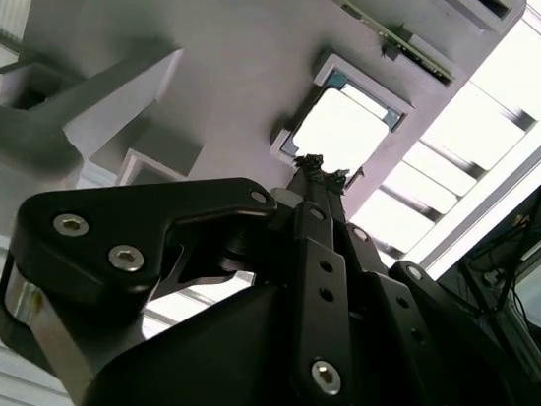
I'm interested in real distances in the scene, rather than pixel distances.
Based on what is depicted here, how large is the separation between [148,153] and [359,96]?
0.381 ft

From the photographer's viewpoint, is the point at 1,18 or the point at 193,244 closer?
the point at 193,244

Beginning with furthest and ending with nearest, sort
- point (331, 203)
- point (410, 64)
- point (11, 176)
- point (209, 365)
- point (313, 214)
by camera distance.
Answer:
point (410, 64) > point (331, 203) > point (313, 214) > point (11, 176) > point (209, 365)

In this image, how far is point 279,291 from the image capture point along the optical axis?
0.089 metres

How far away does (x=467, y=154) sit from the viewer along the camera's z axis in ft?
0.798

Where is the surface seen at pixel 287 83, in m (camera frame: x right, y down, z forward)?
(0.010, -0.067, 0.220)

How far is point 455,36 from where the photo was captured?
20.2 cm

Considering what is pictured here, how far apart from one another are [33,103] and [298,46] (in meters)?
0.148

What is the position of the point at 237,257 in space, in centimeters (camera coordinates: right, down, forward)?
(-0.9, 1.5, 11.0)

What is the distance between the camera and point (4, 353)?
0.364 meters

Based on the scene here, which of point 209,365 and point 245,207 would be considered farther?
point 245,207

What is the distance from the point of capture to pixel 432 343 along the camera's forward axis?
0.081 metres

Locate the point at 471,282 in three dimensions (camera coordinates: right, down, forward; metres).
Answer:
(0.604, 0.239, 1.140)

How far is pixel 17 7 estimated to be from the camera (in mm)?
213

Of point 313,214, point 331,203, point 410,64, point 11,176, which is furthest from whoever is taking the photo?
point 410,64

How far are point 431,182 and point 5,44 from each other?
0.877 ft

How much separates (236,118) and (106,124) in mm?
93

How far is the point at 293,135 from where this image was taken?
0.728ft

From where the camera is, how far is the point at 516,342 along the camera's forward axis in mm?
975

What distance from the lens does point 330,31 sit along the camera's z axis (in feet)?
0.672

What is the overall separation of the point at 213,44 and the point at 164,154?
6.5cm

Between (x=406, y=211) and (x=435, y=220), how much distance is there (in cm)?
2.3

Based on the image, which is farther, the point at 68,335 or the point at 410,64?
the point at 410,64
